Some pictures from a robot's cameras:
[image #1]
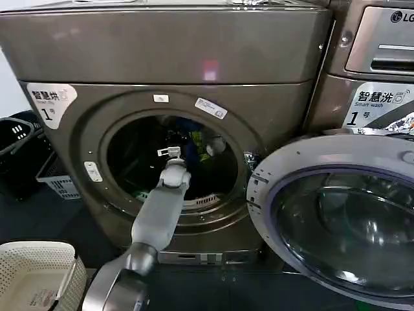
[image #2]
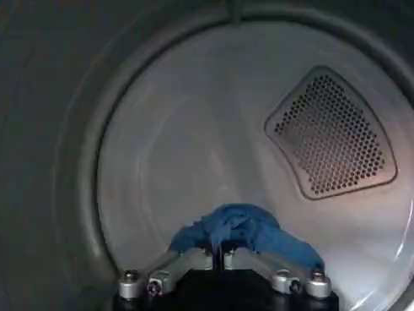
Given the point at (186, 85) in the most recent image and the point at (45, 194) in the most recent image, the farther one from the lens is the point at (186, 85) in the most recent image.
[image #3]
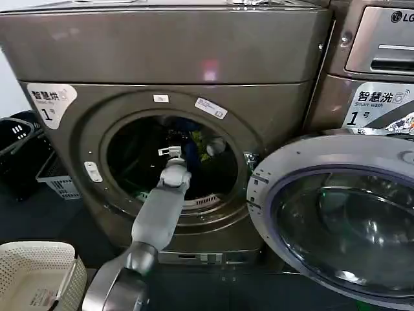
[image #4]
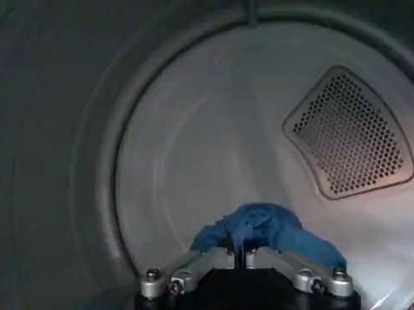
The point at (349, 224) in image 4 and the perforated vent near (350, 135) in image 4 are 15.9 centimetres apart.
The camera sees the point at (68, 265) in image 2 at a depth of 44.5 centimetres.
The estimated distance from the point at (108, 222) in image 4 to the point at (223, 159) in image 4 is 24.7 centimetres.
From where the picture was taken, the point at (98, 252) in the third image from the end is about 51.5 centimetres away.
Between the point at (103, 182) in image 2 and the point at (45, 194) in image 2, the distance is 11.9 centimetres.
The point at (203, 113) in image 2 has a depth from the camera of 53.1 centimetres.
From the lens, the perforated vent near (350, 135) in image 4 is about 48.3 centimetres away.
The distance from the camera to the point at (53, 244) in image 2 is 43.2 centimetres.
